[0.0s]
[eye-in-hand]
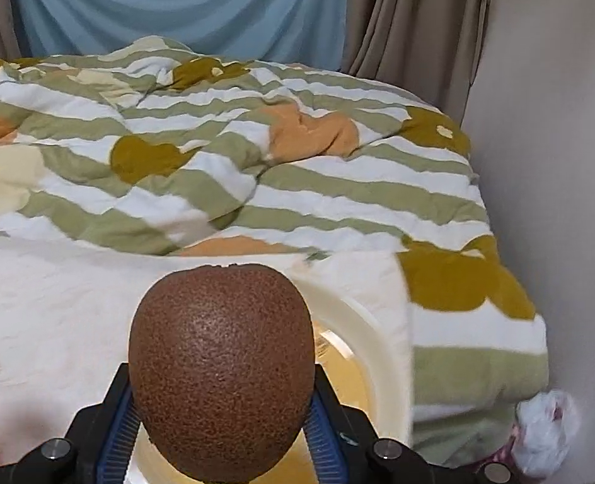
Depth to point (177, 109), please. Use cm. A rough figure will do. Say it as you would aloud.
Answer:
Ninety centimetres
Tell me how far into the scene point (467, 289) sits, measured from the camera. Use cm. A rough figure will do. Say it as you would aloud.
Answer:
Forty-eight centimetres
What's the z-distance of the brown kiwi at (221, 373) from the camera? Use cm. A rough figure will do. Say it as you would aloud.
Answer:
Eight centimetres
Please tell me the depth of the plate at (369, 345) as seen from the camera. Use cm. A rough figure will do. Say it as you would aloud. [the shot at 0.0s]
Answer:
Twenty-eight centimetres
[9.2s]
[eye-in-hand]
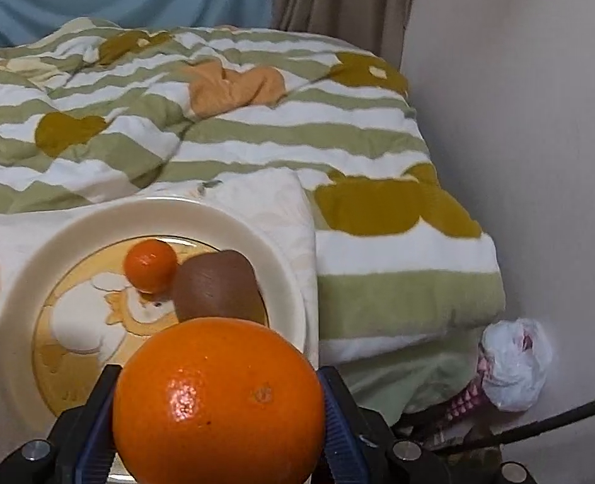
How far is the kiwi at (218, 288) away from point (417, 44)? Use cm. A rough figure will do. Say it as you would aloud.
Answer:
One hundred eleven centimetres
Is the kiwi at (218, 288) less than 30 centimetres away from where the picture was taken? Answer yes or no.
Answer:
Yes
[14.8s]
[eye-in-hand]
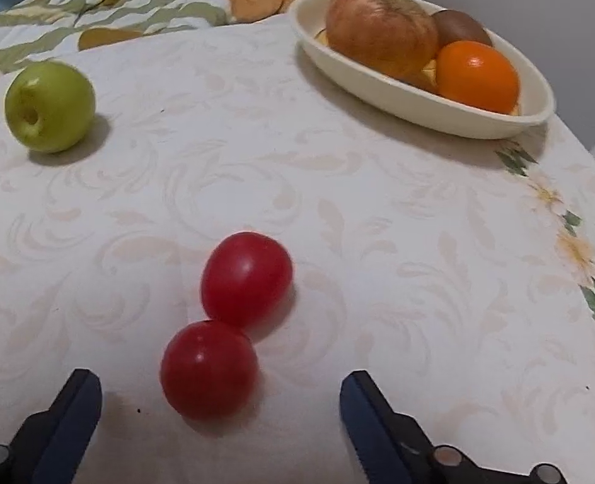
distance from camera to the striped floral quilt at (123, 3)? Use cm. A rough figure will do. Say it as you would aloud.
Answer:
Eighty centimetres
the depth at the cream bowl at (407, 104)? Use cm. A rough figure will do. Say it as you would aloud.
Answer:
Nineteen centimetres
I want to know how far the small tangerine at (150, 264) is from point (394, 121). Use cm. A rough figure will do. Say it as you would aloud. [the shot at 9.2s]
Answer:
Sixty-six centimetres
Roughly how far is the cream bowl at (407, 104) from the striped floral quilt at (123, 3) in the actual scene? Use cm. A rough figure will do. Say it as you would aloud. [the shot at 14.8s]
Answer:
Ninety-six centimetres
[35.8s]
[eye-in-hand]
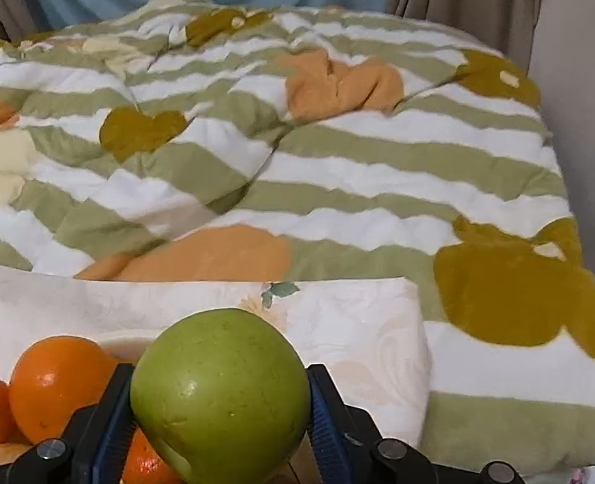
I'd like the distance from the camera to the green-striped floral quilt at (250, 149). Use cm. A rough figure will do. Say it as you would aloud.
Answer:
Fifty-five centimetres
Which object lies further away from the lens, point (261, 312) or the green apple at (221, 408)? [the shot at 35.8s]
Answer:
Point (261, 312)
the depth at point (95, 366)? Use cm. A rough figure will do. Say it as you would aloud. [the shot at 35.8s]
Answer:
Thirteen centimetres
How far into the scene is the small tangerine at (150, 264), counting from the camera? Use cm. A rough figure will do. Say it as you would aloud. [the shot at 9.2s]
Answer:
Twenty-three centimetres
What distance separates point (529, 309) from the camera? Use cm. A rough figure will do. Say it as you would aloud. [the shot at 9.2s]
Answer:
Sixty-two centimetres
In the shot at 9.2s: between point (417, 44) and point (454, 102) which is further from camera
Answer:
Point (417, 44)
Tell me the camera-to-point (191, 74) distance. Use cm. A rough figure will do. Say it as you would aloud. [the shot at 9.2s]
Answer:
Seventy-five centimetres
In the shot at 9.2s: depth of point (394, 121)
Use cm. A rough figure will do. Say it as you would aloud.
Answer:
Seventy-six centimetres
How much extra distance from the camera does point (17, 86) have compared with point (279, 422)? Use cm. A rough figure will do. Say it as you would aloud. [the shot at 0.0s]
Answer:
Sixty-three centimetres
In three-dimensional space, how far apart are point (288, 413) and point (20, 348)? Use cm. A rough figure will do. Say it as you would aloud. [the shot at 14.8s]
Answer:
Eleven centimetres
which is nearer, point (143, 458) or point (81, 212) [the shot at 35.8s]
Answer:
Point (143, 458)
